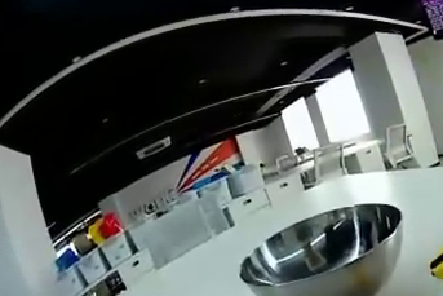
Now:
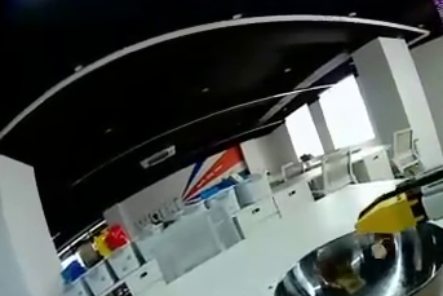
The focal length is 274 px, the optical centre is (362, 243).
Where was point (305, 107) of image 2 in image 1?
[301, 101]
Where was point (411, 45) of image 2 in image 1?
[408, 41]
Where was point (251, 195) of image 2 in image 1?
[243, 186]
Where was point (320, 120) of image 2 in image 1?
[317, 114]
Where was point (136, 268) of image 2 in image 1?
[128, 256]
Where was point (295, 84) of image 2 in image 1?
[292, 77]
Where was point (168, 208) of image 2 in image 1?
[163, 199]
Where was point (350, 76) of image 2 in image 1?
[347, 71]
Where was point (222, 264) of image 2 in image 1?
[209, 250]
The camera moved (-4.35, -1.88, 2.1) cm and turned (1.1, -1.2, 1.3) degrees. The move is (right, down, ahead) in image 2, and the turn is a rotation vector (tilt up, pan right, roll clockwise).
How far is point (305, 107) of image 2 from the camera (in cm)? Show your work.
Same point in image 1: (301, 101)
Lens distortion: too large to triangulate
Estimated depth ≈ 570.5 cm
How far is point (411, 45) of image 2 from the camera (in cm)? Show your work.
Same point in image 1: (408, 41)
Lens distortion: too large to triangulate
Estimated depth ≈ 404.5 cm
